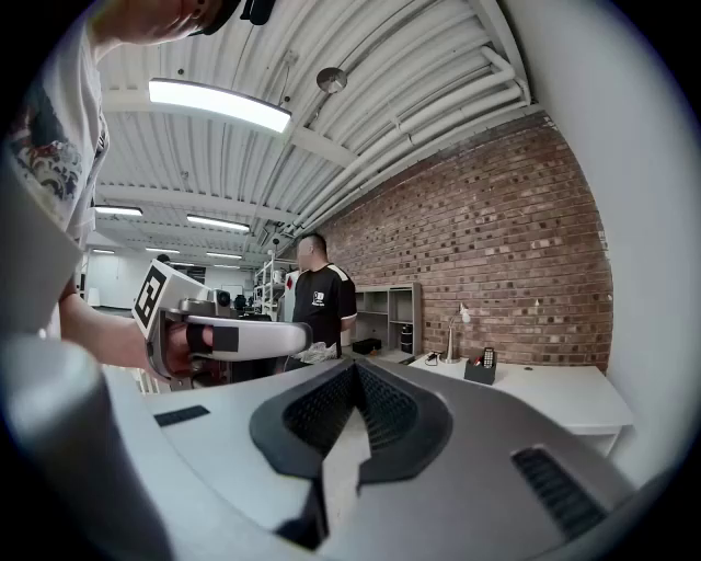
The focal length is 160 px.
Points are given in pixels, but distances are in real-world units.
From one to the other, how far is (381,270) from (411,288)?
50.7 centimetres

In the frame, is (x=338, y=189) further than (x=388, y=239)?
Yes

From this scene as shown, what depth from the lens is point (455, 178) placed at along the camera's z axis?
3.811 ft

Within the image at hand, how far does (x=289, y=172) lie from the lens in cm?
208.5

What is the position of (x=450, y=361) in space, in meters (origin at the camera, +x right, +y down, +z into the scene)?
(0.681, 0.575, 1.015)

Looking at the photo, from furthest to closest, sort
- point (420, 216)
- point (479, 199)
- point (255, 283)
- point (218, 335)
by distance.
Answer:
point (255, 283) → point (420, 216) → point (479, 199) → point (218, 335)

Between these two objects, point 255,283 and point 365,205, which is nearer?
point 365,205

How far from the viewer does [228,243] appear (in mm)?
4134

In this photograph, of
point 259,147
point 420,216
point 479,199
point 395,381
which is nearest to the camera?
point 395,381

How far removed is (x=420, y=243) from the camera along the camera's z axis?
1.427m

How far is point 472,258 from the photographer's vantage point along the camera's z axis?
107.0 cm

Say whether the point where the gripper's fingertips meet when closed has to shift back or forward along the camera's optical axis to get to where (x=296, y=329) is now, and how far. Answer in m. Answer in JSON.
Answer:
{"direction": "forward", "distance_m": 0.018}

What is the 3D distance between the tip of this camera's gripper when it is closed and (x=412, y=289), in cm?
128.8

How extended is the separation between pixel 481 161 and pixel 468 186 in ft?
0.830

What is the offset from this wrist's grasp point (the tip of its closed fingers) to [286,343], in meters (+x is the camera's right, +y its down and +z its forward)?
(-0.045, -0.004, 0.011)

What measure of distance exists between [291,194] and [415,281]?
249.8 cm

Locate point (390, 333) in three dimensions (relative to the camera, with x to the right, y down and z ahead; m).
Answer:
(0.326, 0.485, 1.441)

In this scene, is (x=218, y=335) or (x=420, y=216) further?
(x=420, y=216)

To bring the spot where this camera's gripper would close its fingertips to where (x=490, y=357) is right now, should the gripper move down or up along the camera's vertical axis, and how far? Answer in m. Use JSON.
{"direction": "down", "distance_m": 0.359}

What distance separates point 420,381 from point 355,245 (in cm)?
213.3

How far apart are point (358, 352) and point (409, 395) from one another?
4.751ft

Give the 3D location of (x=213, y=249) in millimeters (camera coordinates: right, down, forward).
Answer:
(-4183, -903, 4041)

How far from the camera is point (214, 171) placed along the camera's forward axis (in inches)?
69.65

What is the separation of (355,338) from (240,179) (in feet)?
9.475

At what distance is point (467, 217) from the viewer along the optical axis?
3.616 feet

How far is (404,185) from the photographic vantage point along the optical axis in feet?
5.189

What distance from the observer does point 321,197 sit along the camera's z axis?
2.080 metres
